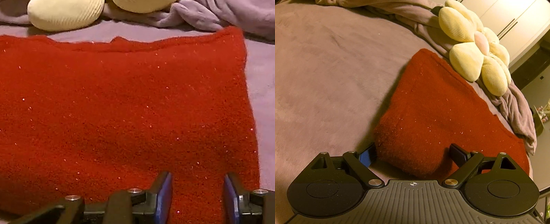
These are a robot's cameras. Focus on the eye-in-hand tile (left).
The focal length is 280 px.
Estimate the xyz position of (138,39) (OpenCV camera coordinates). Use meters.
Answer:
(0.000, -0.117, 0.448)

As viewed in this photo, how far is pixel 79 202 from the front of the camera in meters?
0.092

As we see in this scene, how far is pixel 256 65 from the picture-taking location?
0.331 metres

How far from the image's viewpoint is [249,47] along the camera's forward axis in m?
0.390

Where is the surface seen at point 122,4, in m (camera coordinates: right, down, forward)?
(-0.035, -0.207, 0.521)

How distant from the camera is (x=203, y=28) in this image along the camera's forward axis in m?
0.466

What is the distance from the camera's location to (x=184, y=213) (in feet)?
0.423

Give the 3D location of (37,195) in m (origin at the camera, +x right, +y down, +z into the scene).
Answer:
(-0.056, 0.044, 0.144)

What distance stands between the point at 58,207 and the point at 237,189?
2.62 inches

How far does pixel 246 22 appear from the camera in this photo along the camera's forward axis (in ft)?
1.376

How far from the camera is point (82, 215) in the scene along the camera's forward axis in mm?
89

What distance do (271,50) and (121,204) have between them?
0.365 m

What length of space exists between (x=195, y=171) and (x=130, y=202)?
0.060 metres

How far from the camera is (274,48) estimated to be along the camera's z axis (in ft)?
1.238

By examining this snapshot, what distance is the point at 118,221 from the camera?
0.078 metres
